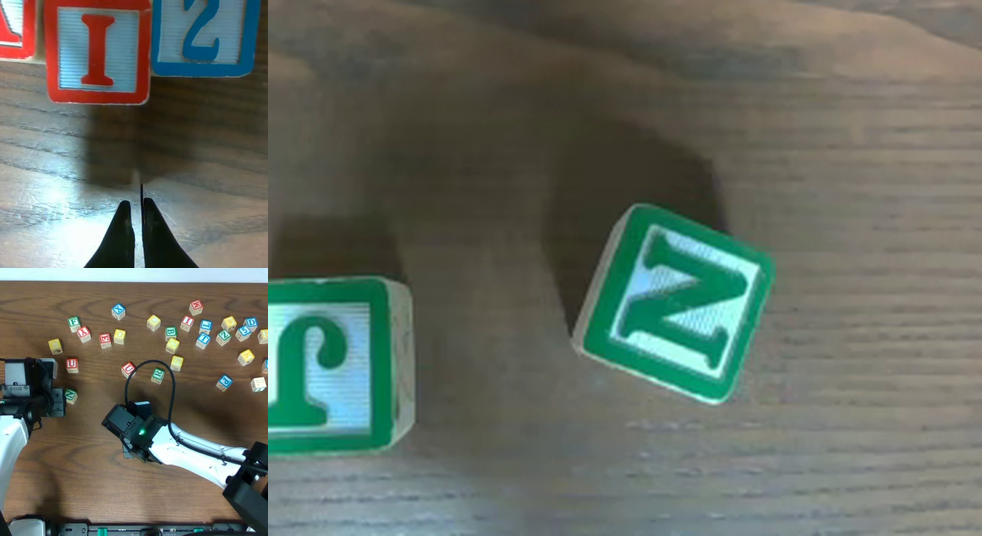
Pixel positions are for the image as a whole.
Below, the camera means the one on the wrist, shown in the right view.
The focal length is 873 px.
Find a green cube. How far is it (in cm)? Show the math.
Location: (675, 304)
Edges: (595, 271), (753, 331)
Span in the image = √((753 - 595)² + (331 - 271)²) = 169 px
Actual span ≈ 3.1 cm
Distance = focal length × actual span / span in the image = 873 × 3.1 / 169 = 16.0 cm
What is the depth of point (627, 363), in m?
0.156
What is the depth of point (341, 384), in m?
0.149
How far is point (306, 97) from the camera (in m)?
0.181
